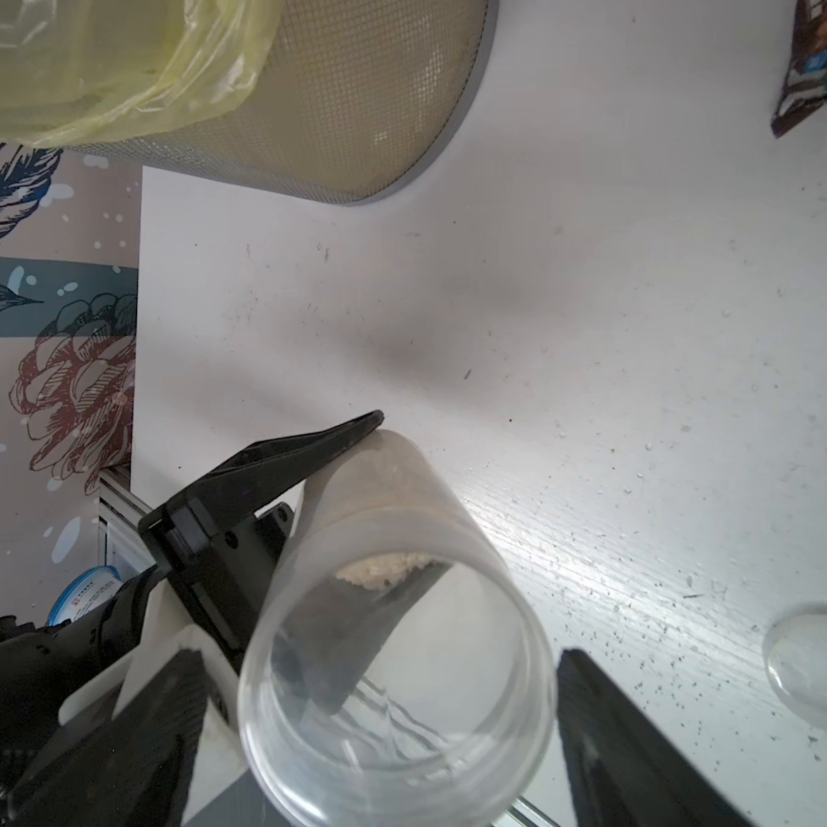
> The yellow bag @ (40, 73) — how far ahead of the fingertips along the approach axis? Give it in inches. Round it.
4
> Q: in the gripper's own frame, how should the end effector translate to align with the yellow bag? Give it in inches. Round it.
left 4, then up 4
